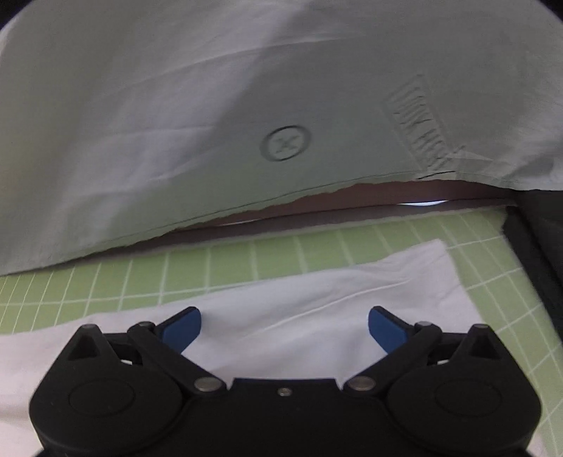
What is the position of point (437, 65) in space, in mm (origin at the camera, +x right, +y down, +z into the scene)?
(117, -139, 144)

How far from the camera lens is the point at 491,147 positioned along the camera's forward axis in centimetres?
17.2

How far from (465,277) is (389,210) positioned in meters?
0.097

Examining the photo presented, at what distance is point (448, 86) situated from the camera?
0.505 ft

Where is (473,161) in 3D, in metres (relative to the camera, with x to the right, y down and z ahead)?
(0.165, -0.073, 0.183)

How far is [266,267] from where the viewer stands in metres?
0.191

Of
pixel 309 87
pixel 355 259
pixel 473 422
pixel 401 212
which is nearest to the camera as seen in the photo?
pixel 473 422

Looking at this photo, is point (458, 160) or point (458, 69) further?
point (458, 160)

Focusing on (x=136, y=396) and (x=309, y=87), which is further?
(x=309, y=87)

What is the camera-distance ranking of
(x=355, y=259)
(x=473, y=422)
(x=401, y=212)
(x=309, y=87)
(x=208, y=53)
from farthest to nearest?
1. (x=401, y=212)
2. (x=355, y=259)
3. (x=309, y=87)
4. (x=208, y=53)
5. (x=473, y=422)

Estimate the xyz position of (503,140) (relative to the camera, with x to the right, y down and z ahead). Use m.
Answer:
(0.197, -0.095, 0.166)

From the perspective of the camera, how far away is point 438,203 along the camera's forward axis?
0.248 meters

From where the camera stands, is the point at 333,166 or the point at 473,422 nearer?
the point at 473,422

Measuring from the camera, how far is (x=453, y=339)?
0.075 m

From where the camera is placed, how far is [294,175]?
0.689 ft

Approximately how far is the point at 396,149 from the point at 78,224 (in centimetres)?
30.5

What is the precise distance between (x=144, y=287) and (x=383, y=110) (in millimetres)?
228

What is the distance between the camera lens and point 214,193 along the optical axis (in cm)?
20.9

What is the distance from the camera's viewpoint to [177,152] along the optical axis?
18.0cm

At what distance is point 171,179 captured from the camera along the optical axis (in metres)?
0.194

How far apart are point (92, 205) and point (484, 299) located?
1.137ft

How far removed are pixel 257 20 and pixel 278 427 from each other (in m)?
0.195

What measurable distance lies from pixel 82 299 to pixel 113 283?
0.111 ft
